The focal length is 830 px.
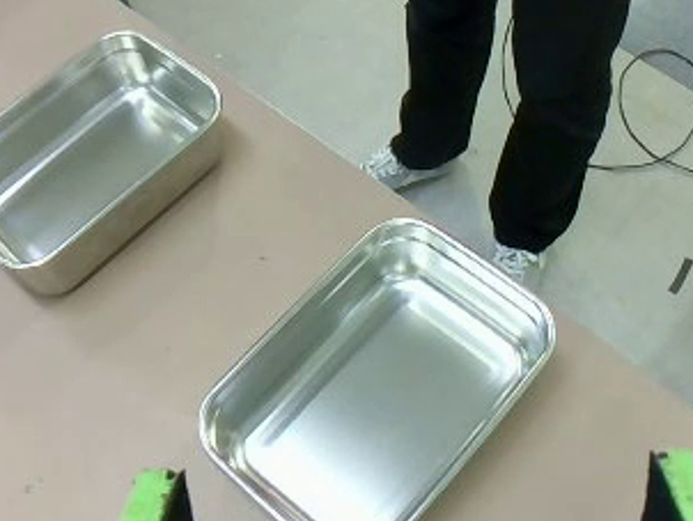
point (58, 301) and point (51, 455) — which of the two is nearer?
point (51, 455)

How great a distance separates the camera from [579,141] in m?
1.23

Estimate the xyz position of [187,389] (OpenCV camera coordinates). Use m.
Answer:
(-0.097, 0.078, 0.494)

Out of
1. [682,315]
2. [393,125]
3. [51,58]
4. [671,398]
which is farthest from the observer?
[393,125]

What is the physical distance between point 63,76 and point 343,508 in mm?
355

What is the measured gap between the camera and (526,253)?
1.46 m

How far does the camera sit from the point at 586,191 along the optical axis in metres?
1.62

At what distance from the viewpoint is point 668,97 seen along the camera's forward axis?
5.669 ft

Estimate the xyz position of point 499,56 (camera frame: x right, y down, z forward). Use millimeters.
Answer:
(350, -471, 1843)

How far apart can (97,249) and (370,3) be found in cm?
157.2

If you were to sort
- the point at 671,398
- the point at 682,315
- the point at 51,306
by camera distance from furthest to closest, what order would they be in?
the point at 682,315, the point at 51,306, the point at 671,398

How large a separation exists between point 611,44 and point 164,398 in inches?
32.45

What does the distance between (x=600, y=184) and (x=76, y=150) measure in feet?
4.15

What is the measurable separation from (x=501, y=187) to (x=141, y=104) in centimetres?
89.1

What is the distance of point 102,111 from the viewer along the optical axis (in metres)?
0.60

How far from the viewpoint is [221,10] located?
1.96 metres

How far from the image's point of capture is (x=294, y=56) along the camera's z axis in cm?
187.1

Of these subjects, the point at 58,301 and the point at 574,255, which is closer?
the point at 58,301

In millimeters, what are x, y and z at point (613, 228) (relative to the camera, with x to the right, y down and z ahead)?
(528, -63, 1575)

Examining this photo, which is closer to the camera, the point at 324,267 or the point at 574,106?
the point at 324,267

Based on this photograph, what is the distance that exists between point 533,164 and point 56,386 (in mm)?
956

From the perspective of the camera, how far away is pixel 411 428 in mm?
477

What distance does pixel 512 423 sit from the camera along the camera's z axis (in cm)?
47.3
